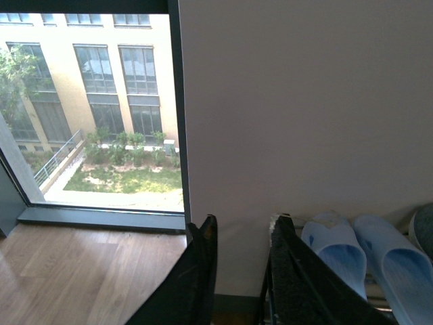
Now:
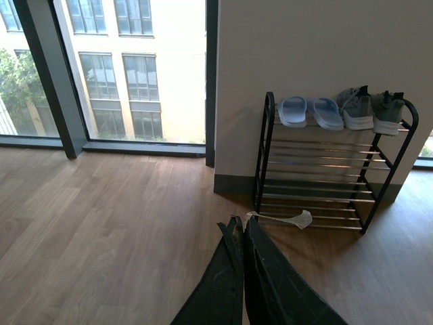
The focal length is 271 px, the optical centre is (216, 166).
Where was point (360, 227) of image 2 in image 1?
hidden
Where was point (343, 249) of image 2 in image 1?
hidden
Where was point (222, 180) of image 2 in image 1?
hidden
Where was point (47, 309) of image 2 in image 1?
out of view
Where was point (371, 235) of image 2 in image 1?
hidden
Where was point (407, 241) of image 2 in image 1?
hidden
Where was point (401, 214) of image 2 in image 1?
hidden
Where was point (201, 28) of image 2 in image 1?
hidden
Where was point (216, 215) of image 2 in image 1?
hidden
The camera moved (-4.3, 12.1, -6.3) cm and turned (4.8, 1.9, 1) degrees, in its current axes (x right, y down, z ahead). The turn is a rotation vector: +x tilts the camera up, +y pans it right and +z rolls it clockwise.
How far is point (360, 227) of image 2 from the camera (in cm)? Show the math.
Same point in image 1: hidden, so can't triangulate
Estimated depth ≈ 109.5 cm
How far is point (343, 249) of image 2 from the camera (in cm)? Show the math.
Same point in image 1: hidden, so can't triangulate
Estimated depth ≈ 100.4 cm
